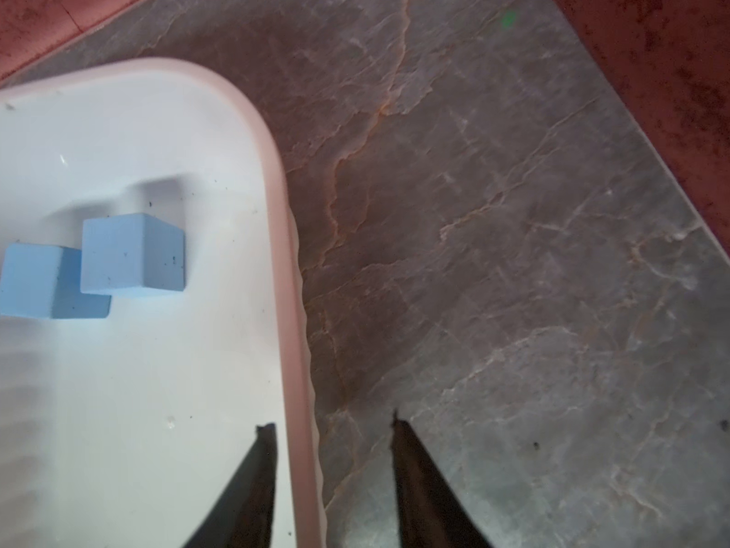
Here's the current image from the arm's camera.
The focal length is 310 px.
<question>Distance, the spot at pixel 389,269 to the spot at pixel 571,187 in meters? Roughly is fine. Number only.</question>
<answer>0.09</answer>
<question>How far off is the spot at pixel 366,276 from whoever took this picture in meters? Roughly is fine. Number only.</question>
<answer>0.15</answer>
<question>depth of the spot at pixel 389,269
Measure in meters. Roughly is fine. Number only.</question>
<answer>0.15</answer>
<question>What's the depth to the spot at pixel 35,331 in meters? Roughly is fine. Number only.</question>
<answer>0.14</answer>
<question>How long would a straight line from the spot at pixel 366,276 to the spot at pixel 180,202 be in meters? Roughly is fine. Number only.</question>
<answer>0.11</answer>
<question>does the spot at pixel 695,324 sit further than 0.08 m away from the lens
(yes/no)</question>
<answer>Yes</answer>
